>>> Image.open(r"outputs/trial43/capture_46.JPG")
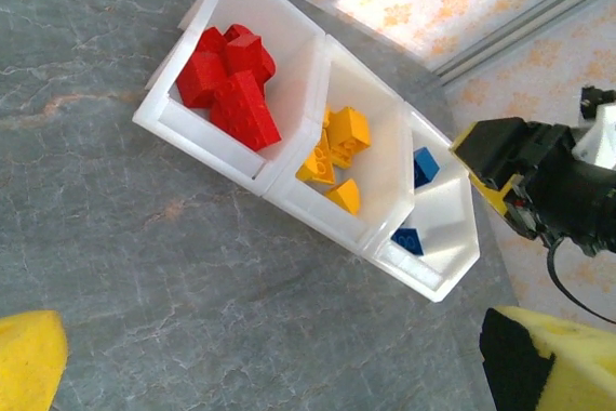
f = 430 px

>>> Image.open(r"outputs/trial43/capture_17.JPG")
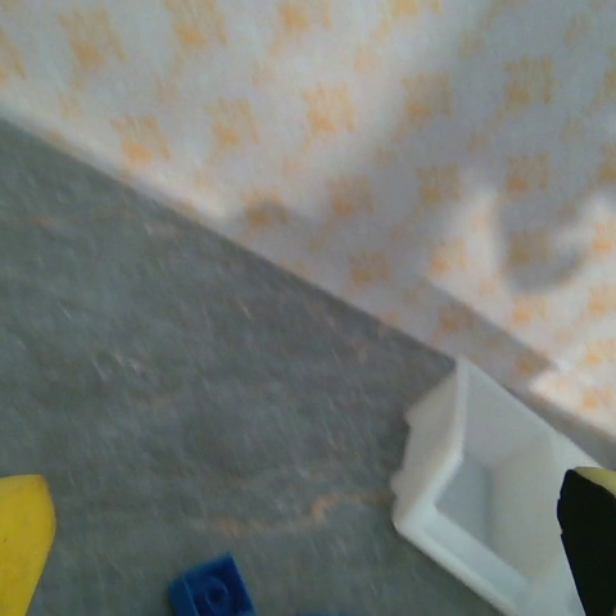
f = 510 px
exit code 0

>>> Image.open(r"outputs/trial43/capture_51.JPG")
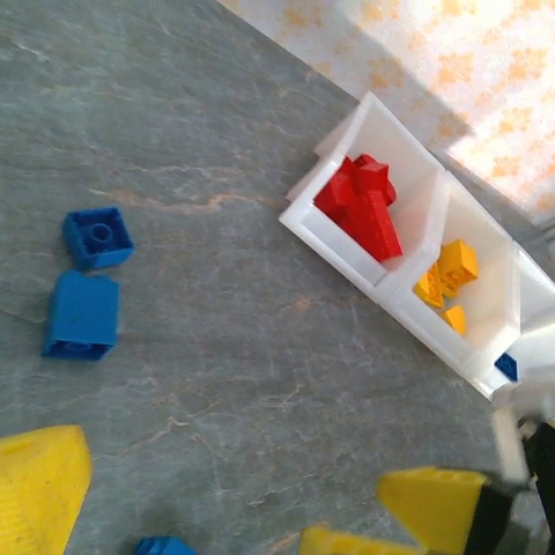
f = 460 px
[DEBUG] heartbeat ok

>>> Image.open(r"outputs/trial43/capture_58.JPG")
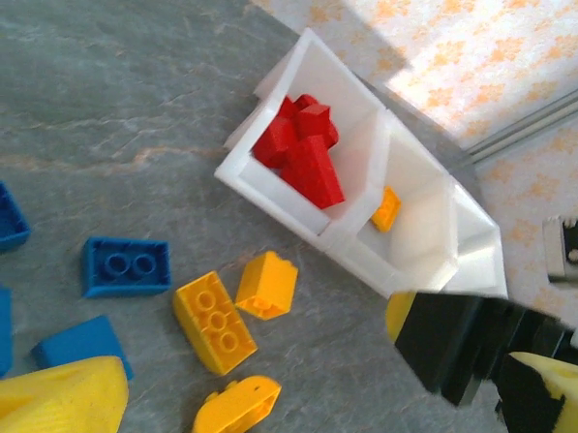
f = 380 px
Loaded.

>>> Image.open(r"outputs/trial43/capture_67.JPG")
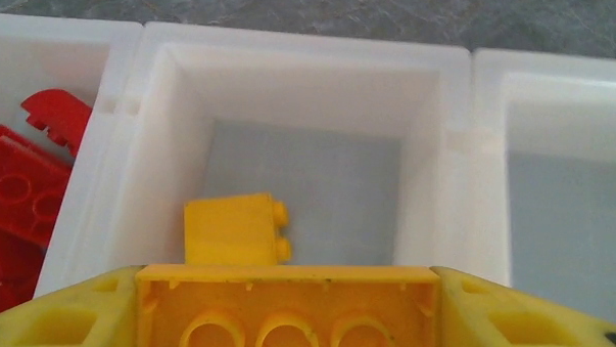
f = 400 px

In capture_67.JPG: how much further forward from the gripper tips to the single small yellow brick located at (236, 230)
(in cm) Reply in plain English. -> Only counting the approach direction, the single small yellow brick located at (236, 230) is forward of the fingertip plane by 6.8 cm.
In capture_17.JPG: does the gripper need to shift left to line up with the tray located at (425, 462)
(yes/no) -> no
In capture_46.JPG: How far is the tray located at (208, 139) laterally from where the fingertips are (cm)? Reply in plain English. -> The TCP must translate sideways to align with the tray located at (208, 139), by 4.8 cm left.
